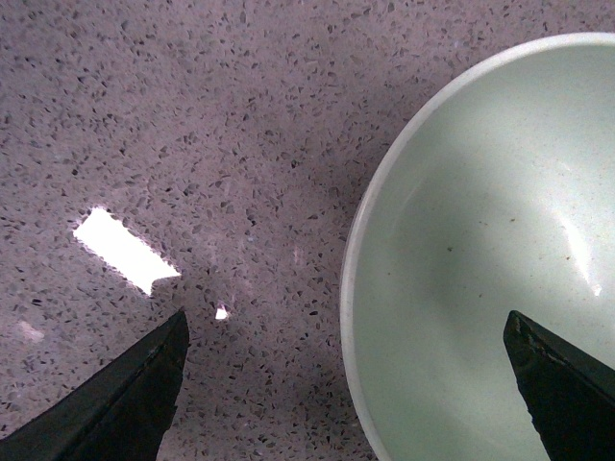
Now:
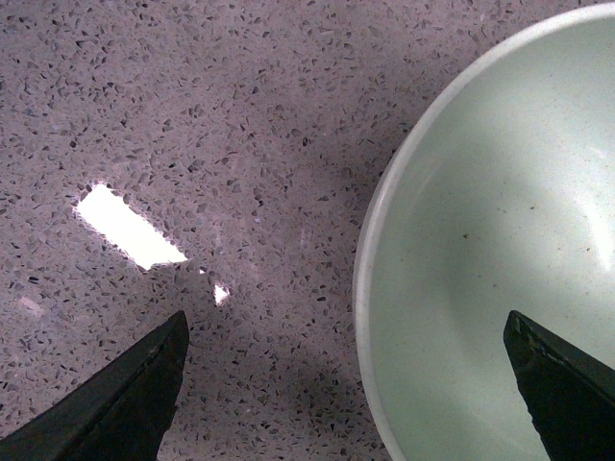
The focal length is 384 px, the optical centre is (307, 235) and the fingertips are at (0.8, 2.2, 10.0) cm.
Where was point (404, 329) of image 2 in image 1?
[394, 340]
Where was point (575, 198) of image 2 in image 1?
[552, 210]
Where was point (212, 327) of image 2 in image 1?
[209, 343]
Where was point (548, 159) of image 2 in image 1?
[524, 174]
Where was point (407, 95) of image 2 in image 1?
[389, 118]
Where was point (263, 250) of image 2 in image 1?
[257, 267]
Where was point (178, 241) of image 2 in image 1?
[175, 261]
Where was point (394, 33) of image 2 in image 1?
[374, 61]
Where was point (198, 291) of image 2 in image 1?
[195, 309]
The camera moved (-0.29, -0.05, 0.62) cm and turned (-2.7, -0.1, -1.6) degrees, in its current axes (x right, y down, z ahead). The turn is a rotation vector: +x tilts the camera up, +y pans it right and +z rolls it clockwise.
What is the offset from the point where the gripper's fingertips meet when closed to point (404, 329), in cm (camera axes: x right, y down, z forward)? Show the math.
In image 1: (394, 340)
Lens distortion: small
Without the rotation = (394, 340) rotated by (2.7, 0.1, 1.6) degrees = (391, 323)
Disparity in x = 391 - 404 = -13 px
Pixels from centre = 391 - 307 = 84 px
Depth = (focal length · move right - pixels from centre · move ahead) / disparity = (384 · (-0.29) - 84 · 0.62) / (-13) = (-111.36 - 52.08) / (-13) = -163.44 / (-13) = 12.6 cm
Right of the camera = (x - centre x) · depth / focal length = (404 - 307) · 12.6 / 384 = 3.2 cm
Down from the camera = (y - centre y) · depth / focal length = (329 - 235) · 12.6 / 384 = 3.1 cm
From the fingertips = (right, down, depth) - fingertips = (3.2, 3.1, 12.6) - (0.8, 2.2, 10.0) = (2.4, 0.9, 2.6) cm
Between the fingers? no
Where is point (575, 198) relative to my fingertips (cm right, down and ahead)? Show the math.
In image 1: (552, 210)
Lens distortion: small
Without the rotation = (552, 210) rotated by (2.7, 0.1, 1.6) degrees = (555, 199)
Disparity in x = 555 - 575 = -20 px
Pixels from centre = 555 - 307 = 248 px
Depth = (focal length · move right - pixels from centre · move ahead) / disparity = (384 · (-0.29) - 248 · 0.62) / (-20) = (-111.36 - 153.76) / (-20) = -265.12 / (-20) = 13.3 cm
Right of the camera = (x - centre x) · depth / focal length = (575 - 307) · 13.3 / 384 = 9.3 cm
Down from the camera = (y - centre y) · depth / focal length = (198 - 235) · 13.3 / 384 = -1.3 cm
From the fingertips = (right, down, depth) - fingertips = (9.3, -1.3, 13.3) - (0.8, 2.2, 10.0) = (8.5, -3.5, 3.3) cm
Between the fingers? no
